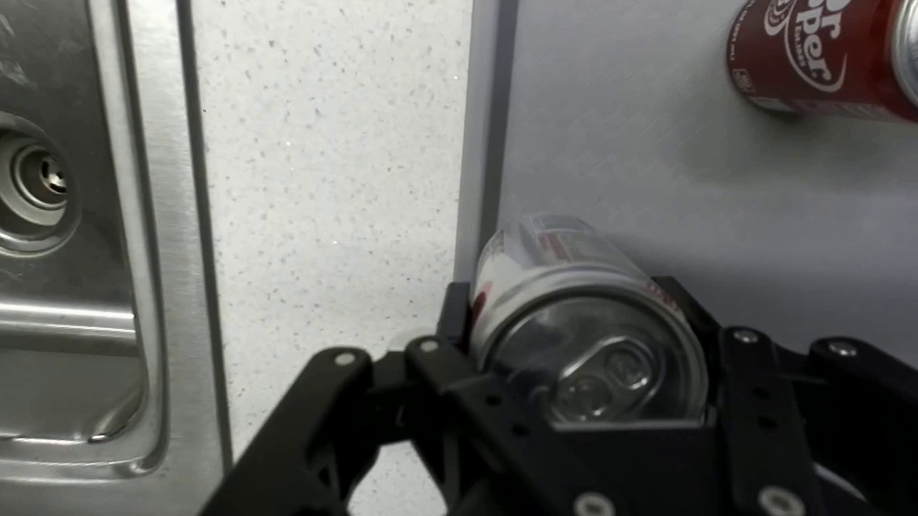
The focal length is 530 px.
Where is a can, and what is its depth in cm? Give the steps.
Pixel: (584, 337)
Edge pixels: (472, 318), (685, 318)
Size in the image = 685 - 472 = 213 px
Actual size ~ 5.1 cm
Depth = focal length * actual size / size in the image = 530 * 5.1 / 213 = 12.7 cm
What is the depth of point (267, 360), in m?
0.30
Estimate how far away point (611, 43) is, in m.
0.24
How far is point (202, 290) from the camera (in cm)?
28.4
